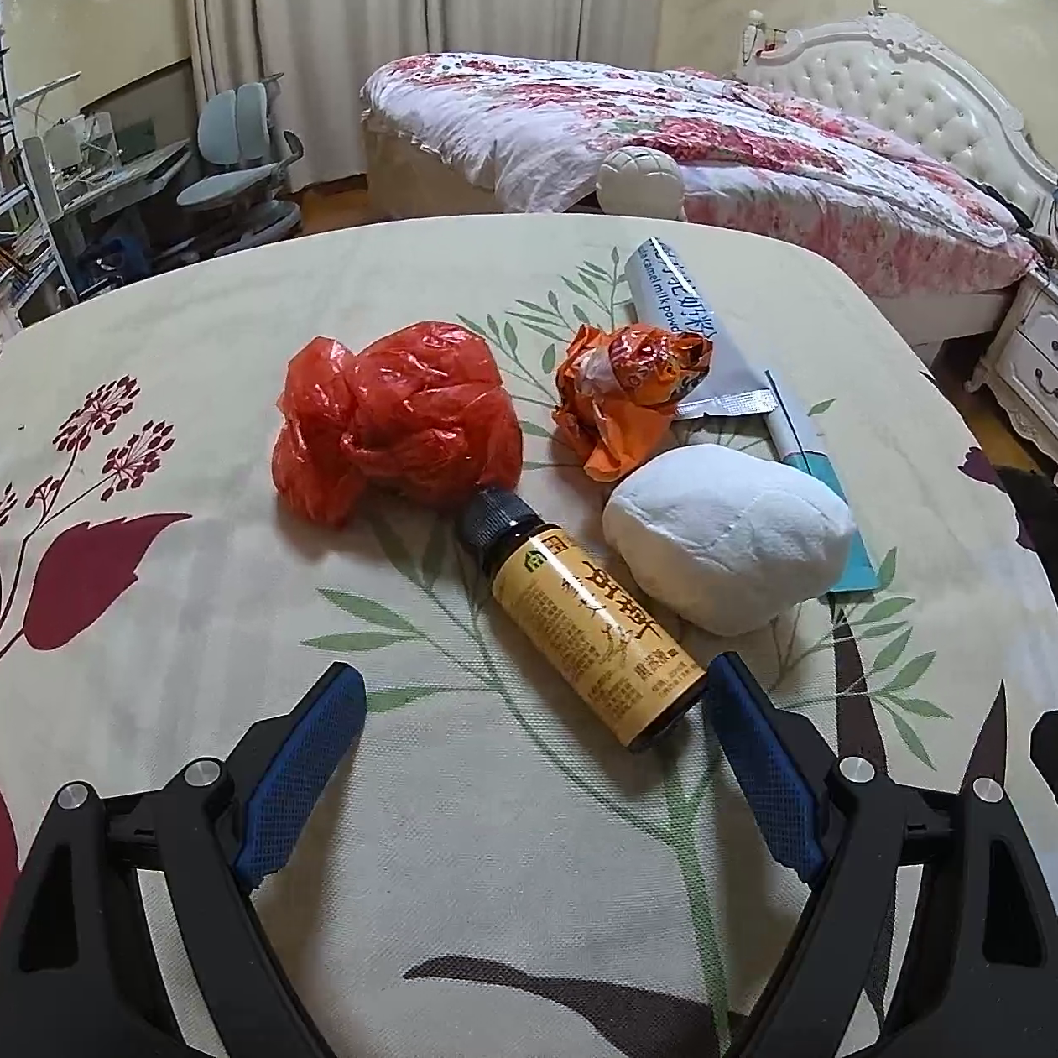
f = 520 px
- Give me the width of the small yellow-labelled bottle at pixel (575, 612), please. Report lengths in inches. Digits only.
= 0.9
